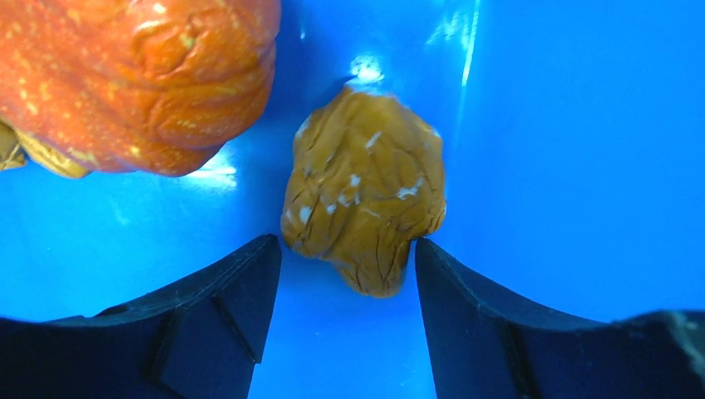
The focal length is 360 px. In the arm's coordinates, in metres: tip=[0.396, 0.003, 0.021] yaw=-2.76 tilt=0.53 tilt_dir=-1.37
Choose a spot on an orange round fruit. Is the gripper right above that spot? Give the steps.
Orange round fruit: pixel (141, 75)
Spot straight below the gripper: (346, 243)
Error right in the image ~ -0.043 m
Error up in the image ~ 0.067 m
Image right, in the arm's axes = (cos(yaw), sin(yaw)) = (cos(-2.76), sin(-2.76)) = (-0.928, -0.372)
Image up, in the arm's axes = (-sin(yaw), cos(yaw)) = (0.372, -0.928)
Move = error right * image right + error up * image up = -0.043 * (-0.928, -0.372) + 0.067 * (0.372, -0.928) = (0.065, -0.046) m
Goal = tip + move = (0.396, 0.003) + (0.065, -0.046) = (0.461, -0.043) m
Length of the move = sqrt(0.065**2 + (-0.046)**2) = 0.080 m
Lined up (within 0.02 m)? 0.080 >= 0.02, so no
